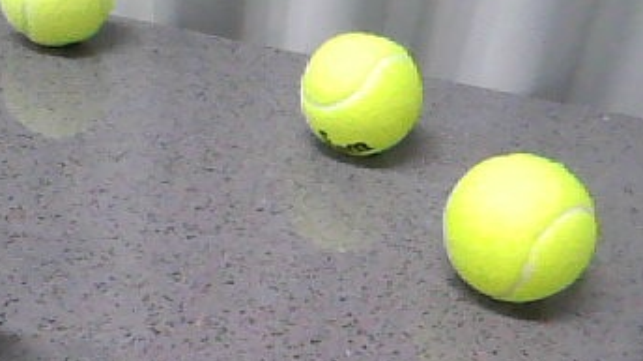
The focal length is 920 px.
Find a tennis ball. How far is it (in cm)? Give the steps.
Position in the image: (520, 223)
Opposite edges: (446, 239), (594, 216)
Size in the image = √((594 − 446)² + (239 − 216)²) = 150 px
Actual size ≈ 6.4 cm
Distance from the camera = focal length × actual size / size in the image = 920 × 6.4 / 150 = 39.3 cm
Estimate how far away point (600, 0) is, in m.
0.624
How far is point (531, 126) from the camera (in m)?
0.589
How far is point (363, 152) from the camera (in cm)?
51.0
